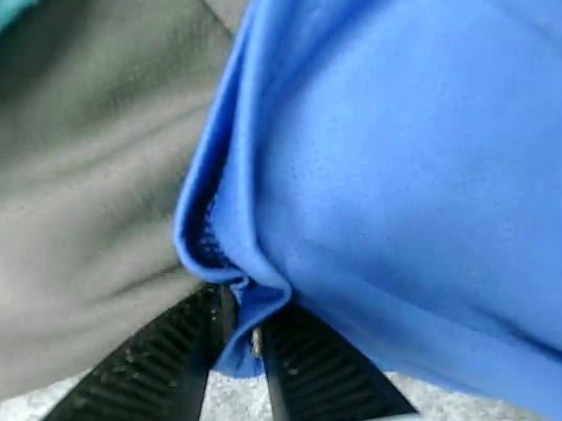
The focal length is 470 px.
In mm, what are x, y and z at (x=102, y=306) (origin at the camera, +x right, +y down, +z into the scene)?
(-54, 29, 142)

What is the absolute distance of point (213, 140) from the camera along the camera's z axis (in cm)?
12.5

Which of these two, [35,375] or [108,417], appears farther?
[35,375]

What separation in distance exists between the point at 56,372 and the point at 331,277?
90mm

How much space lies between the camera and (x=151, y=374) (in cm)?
11.0

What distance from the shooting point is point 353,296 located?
14.6 cm

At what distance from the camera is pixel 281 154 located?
131 mm

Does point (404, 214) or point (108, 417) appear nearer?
point (108, 417)

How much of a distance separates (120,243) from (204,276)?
2.6 cm

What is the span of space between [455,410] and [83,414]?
0.108 m

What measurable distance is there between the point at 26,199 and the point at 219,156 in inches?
2.13

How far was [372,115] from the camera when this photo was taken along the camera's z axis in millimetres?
129

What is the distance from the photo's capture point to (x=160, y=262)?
0.460ft

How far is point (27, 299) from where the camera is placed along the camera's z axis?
13.4 centimetres

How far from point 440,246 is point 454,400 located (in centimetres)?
5.0

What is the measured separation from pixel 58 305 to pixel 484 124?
0.132 metres

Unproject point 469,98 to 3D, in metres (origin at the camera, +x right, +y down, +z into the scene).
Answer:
(0.051, -0.030, 0.132)

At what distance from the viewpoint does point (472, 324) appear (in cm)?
15.4

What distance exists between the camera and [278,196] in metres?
0.135

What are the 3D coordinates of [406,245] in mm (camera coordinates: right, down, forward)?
(37, 10, 142)
